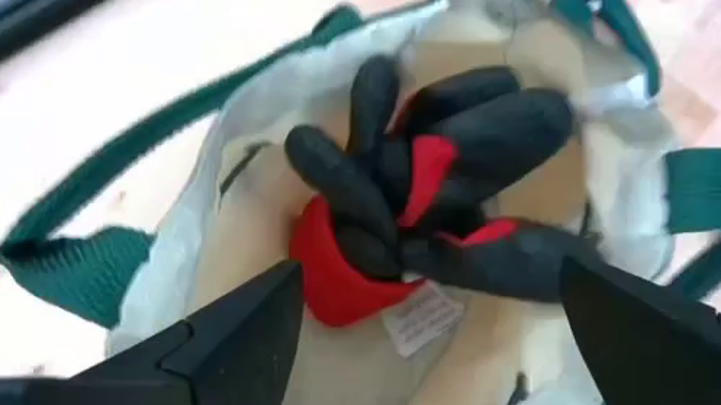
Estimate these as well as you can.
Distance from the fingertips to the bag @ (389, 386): 16.1 cm.
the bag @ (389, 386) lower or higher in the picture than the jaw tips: Lower.
